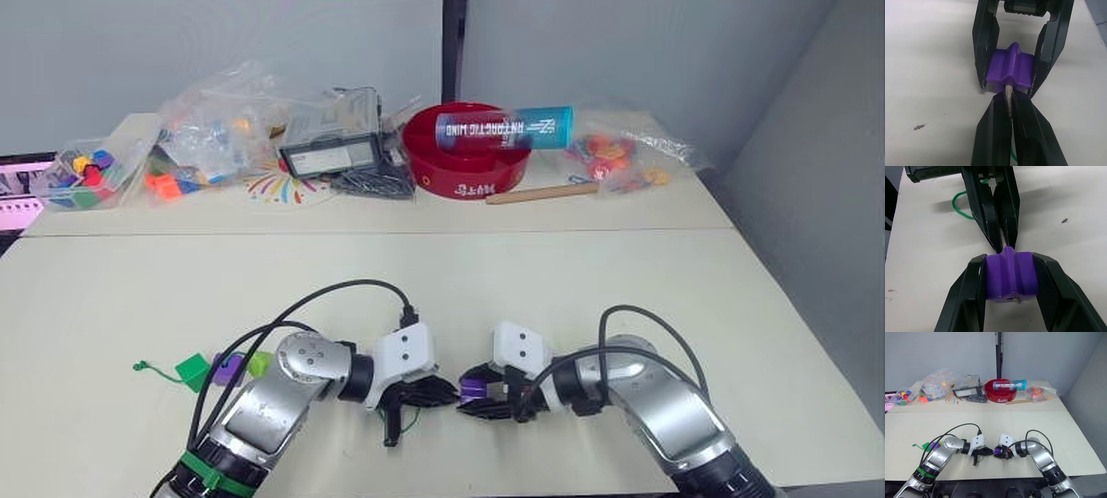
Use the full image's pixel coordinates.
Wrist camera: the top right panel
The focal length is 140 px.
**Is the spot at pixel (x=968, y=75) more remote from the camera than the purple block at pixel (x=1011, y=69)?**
yes

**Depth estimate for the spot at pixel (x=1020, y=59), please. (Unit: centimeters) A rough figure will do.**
approx. 10 centimeters

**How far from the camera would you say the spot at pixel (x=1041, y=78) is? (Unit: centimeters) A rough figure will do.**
approx. 9 centimeters

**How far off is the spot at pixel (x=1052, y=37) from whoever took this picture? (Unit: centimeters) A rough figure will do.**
approx. 9 centimeters

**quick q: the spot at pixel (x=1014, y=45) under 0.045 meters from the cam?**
no

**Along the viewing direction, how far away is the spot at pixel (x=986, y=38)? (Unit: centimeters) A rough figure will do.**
approx. 9 centimeters

